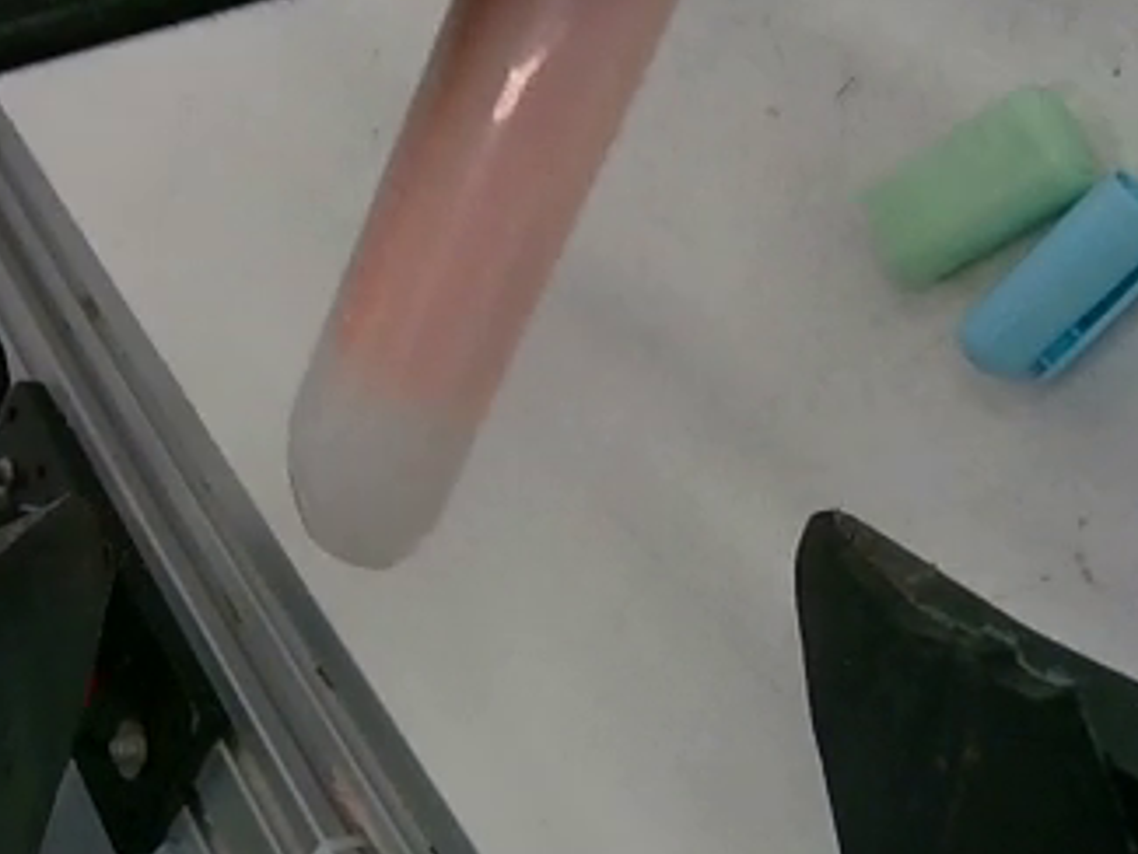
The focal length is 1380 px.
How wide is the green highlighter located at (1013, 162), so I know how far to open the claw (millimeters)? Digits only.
23
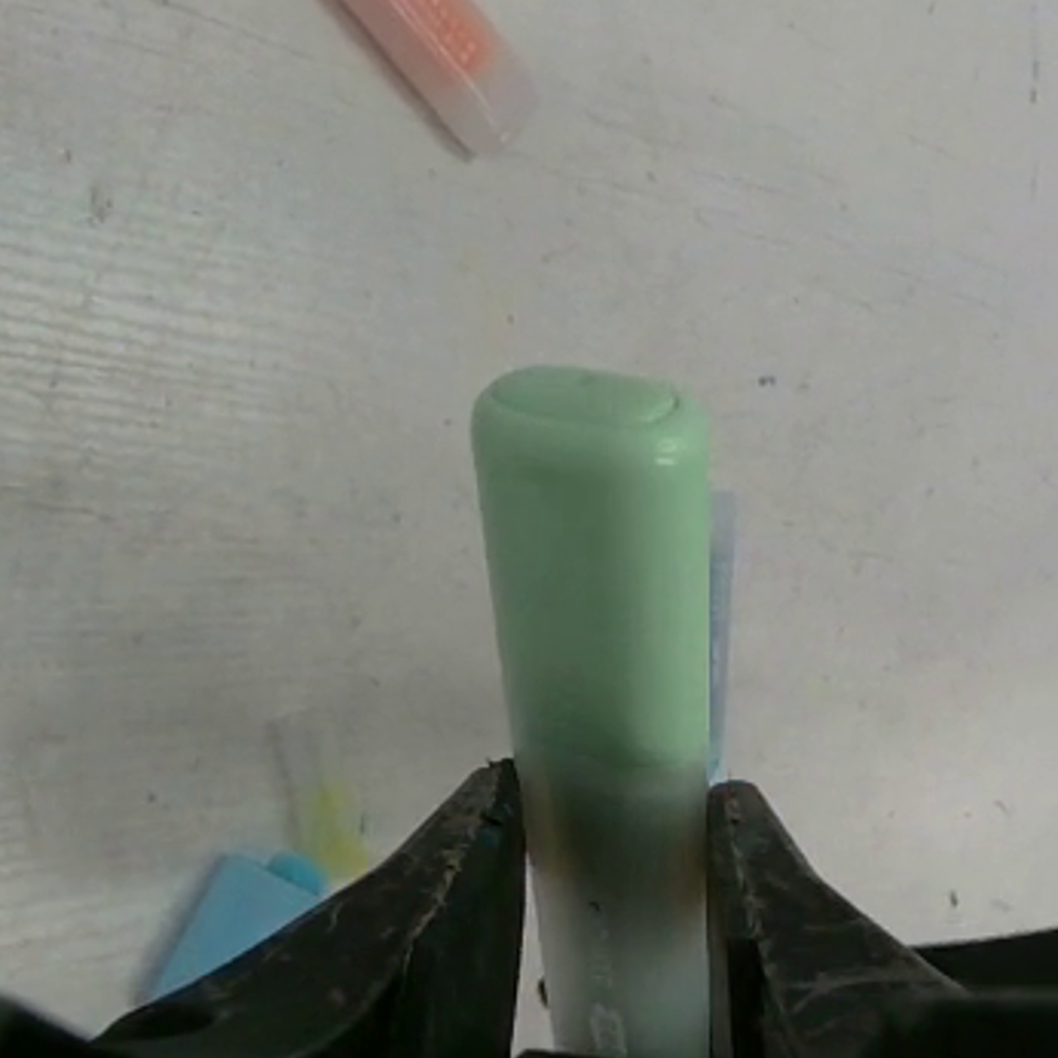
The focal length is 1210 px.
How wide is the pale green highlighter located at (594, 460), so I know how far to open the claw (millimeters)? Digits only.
22
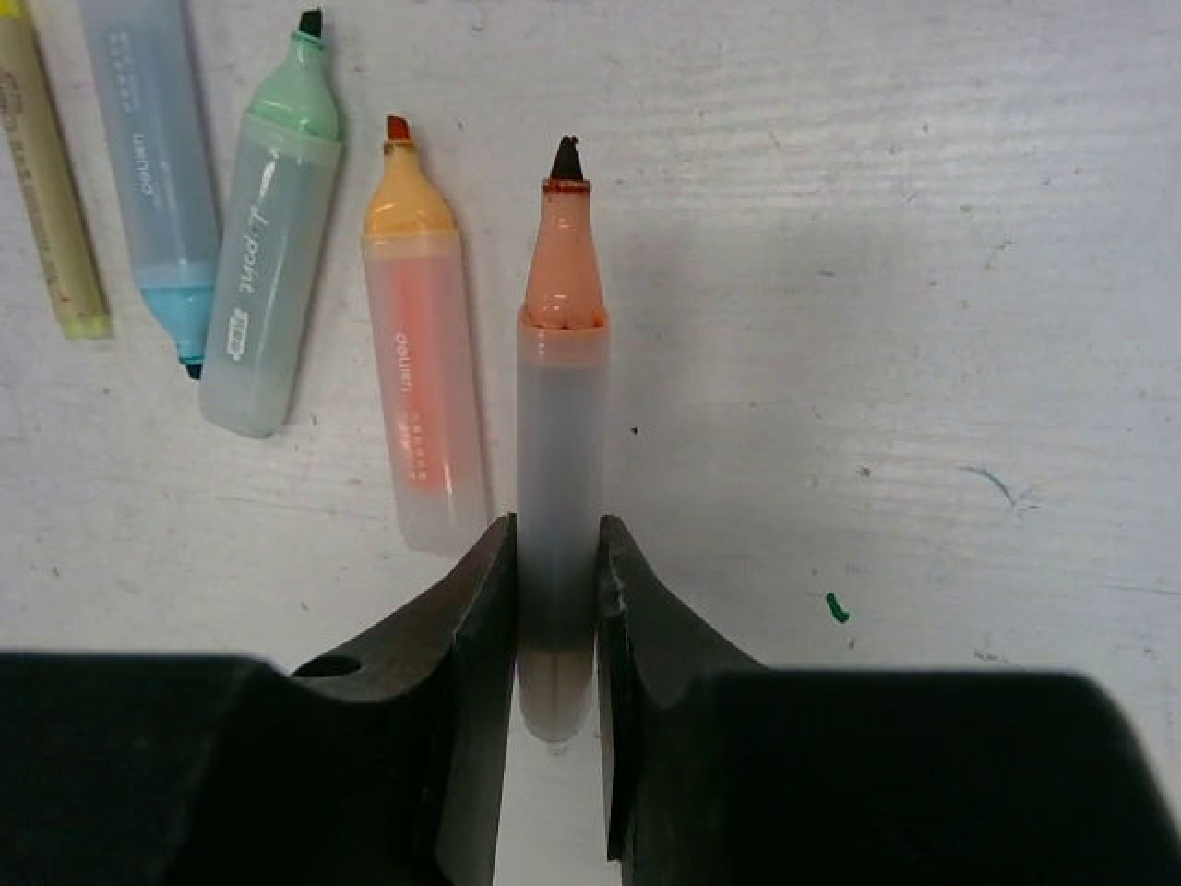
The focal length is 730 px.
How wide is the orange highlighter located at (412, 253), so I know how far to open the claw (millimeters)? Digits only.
22
